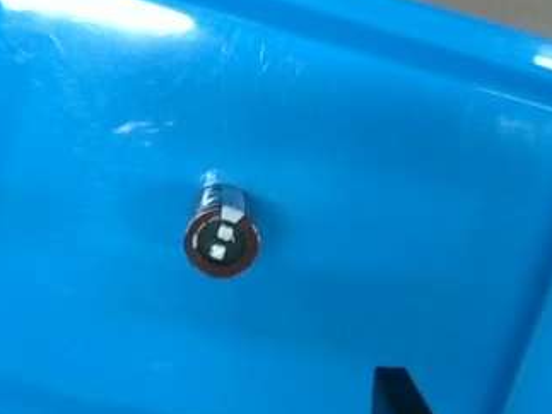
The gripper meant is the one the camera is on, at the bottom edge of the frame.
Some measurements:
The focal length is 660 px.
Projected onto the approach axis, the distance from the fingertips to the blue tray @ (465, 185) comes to 0.14 metres.
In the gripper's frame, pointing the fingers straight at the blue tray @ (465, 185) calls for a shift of 0.12 metres to the right and 0.04 metres up.
